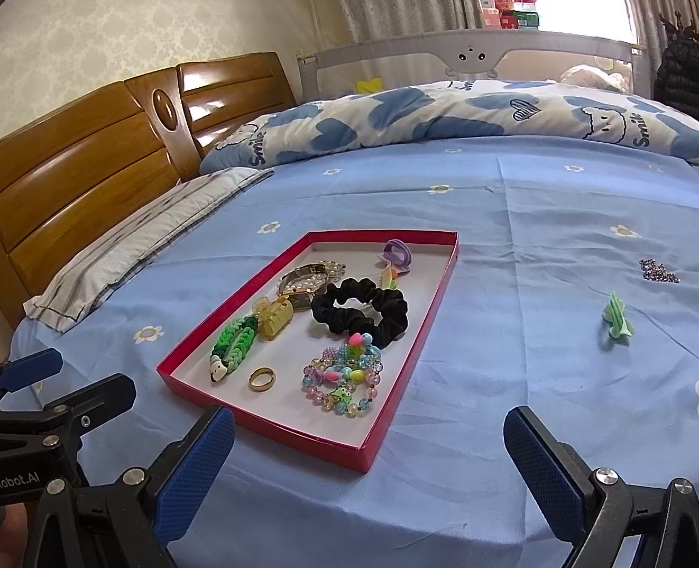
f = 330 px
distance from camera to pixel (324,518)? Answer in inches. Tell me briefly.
Measured from the camera, pixel (324,518) is 6 inches away.
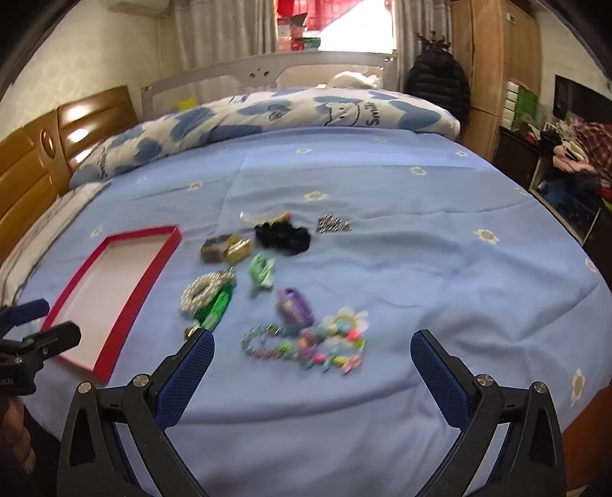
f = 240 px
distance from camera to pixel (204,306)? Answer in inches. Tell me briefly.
Measured from the camera, pixel (204,306) is 10 inches away.
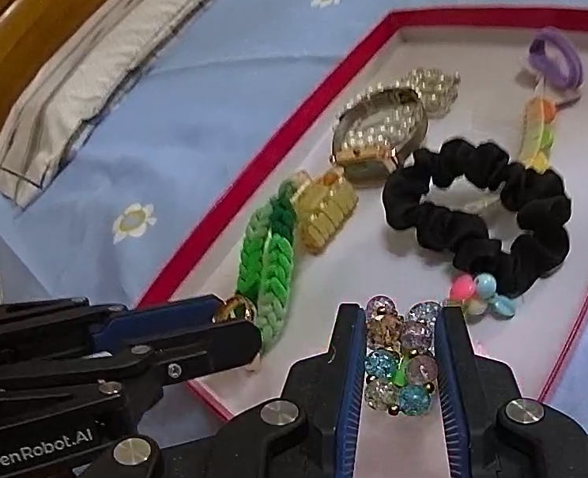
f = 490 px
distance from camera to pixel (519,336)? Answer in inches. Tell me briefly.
Measured from the camera, pixel (519,336) is 7 inches away.
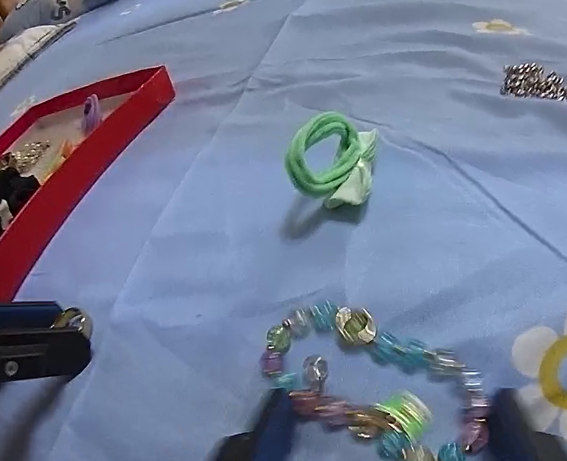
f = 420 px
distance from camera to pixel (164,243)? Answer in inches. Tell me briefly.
Measured from the camera, pixel (164,243) is 7 inches away.
